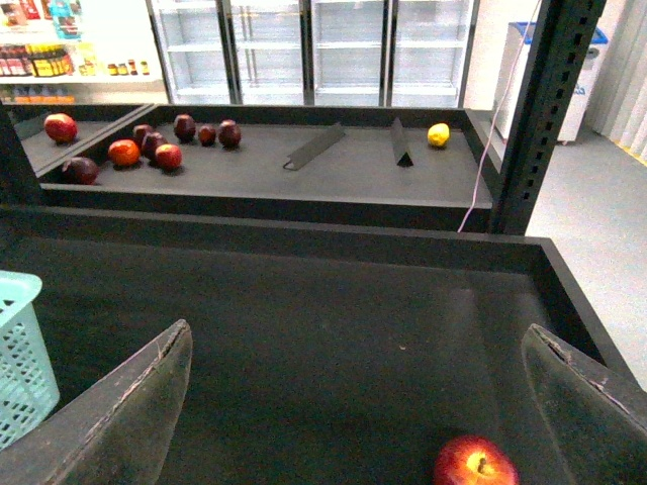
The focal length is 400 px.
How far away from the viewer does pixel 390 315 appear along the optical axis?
68.7 centimetres

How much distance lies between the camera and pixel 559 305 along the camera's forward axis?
65.1 cm

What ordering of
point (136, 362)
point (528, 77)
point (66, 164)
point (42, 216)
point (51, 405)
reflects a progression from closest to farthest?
point (136, 362), point (51, 405), point (528, 77), point (42, 216), point (66, 164)

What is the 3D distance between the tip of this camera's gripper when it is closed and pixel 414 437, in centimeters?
47.0

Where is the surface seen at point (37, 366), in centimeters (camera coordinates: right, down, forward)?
(-34.4, 14.4, 48.1)

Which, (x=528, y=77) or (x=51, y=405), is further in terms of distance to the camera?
(x=528, y=77)

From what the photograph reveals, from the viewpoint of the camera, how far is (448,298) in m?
0.720

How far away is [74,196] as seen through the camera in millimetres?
961

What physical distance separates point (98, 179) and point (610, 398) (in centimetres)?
131.5

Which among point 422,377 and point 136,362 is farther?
point 422,377

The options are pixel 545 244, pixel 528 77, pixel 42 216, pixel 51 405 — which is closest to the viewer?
pixel 51 405

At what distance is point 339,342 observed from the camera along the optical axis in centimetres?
63.9

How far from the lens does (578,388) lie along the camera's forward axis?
8.0 centimetres

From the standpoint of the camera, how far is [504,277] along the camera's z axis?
30.14 inches

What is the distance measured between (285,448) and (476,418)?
249 millimetres

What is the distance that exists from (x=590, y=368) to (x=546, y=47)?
0.689 m

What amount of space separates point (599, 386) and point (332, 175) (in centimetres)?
109.5

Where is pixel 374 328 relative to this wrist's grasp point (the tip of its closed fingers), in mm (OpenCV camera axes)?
(76, 112, 563)

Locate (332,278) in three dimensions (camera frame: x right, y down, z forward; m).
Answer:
(0.016, 0.059, 0.773)

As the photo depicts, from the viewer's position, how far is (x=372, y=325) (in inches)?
26.28

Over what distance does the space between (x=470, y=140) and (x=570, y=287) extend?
2.544 feet

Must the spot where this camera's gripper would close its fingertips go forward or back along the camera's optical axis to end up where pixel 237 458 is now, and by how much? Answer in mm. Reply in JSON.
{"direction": "forward", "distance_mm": 386}

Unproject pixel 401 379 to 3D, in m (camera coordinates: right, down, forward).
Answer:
(0.113, 0.191, 0.579)

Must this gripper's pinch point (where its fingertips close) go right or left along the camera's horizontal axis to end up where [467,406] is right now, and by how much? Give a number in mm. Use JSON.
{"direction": "right", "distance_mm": 186}

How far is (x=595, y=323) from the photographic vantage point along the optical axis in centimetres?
58.3

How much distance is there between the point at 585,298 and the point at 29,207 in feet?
3.638

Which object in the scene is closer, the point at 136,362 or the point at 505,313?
the point at 136,362
